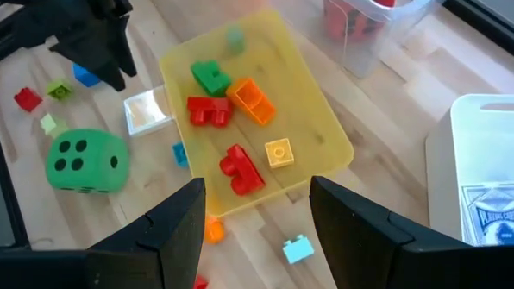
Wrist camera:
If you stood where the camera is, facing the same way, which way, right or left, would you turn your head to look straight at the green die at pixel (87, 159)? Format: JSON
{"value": "left"}
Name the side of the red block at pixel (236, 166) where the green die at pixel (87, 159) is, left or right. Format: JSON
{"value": "left"}
